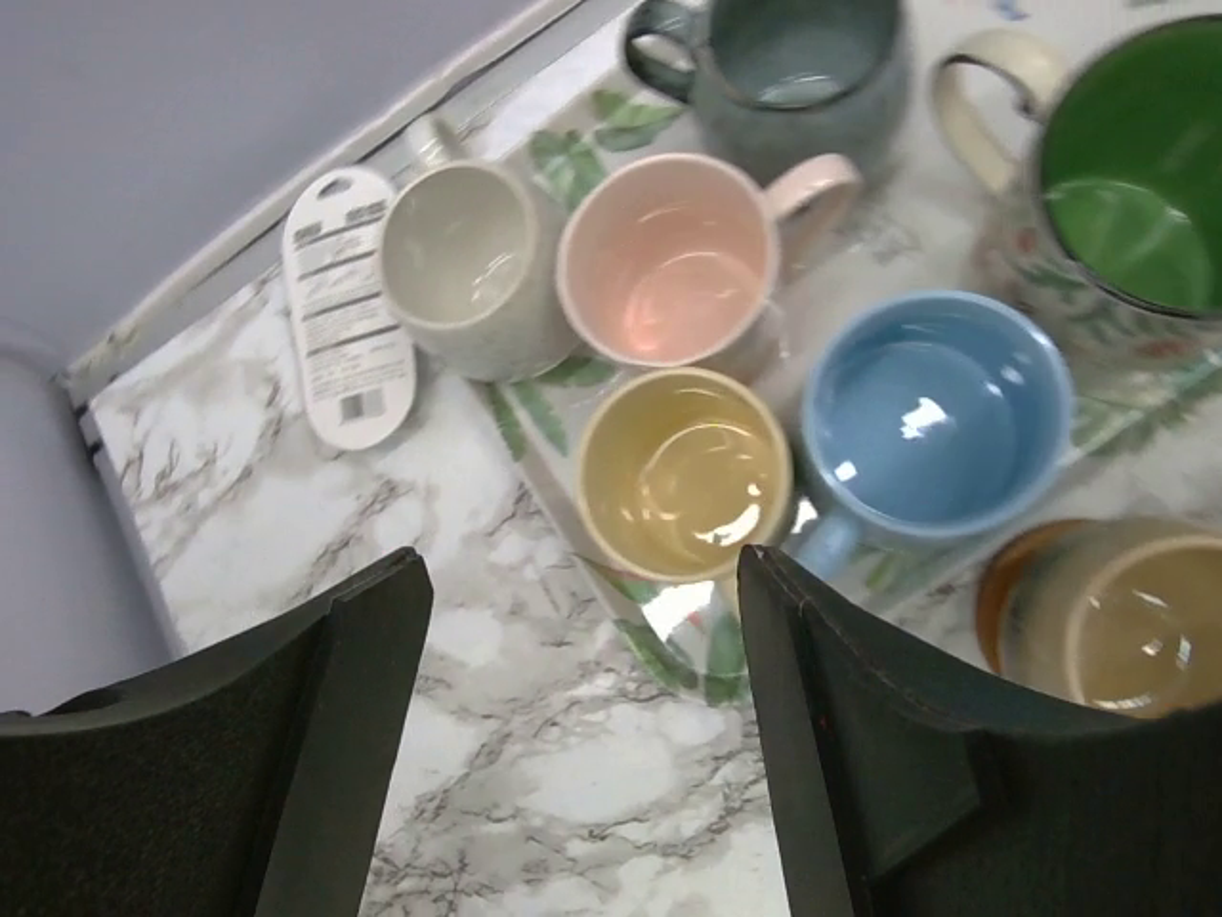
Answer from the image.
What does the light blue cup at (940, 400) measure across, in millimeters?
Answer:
95mm
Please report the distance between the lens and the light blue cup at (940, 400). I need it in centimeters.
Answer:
33.2cm
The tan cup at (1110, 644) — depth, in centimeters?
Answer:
31.7cm
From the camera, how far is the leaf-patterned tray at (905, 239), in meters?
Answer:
0.359m
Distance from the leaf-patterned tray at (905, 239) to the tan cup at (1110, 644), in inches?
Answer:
8.0in
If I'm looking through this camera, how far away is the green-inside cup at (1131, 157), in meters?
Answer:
0.314m
